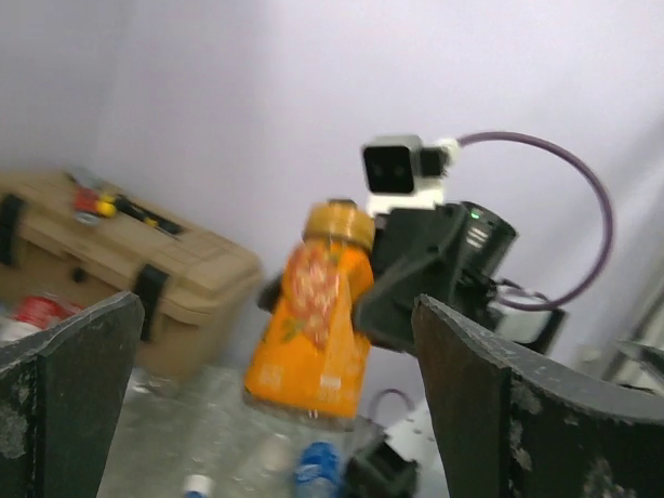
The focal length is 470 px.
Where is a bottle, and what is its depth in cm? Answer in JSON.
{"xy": [304, 375], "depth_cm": 22.3}
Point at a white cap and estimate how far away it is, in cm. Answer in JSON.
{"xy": [199, 483], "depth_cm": 58.3}
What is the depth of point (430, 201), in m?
0.341
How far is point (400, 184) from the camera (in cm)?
35.4
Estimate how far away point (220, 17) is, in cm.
83.0
